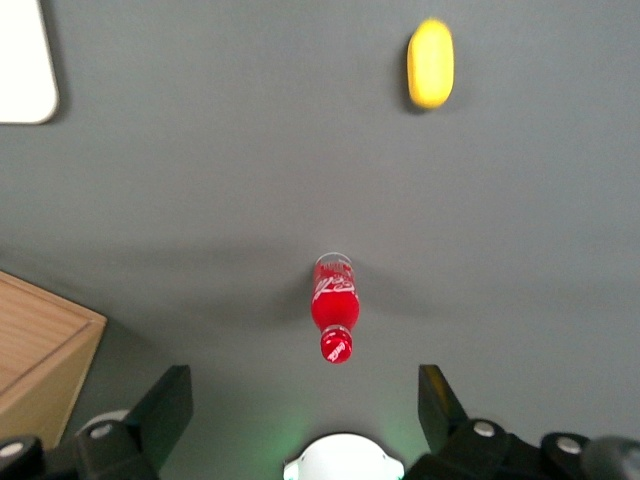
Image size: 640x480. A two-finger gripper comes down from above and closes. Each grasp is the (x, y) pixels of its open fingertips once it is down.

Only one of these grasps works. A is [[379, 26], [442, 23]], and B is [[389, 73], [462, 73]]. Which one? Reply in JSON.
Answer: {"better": "B", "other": "slips"}

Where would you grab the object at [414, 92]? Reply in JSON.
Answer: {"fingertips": [[397, 69], [455, 66]]}

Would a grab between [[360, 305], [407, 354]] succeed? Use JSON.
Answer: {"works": false, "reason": "misses"}

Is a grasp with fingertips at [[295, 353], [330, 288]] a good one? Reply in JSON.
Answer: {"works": false, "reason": "slips"}

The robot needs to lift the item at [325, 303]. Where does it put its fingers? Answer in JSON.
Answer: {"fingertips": [[308, 328], [361, 322]]}

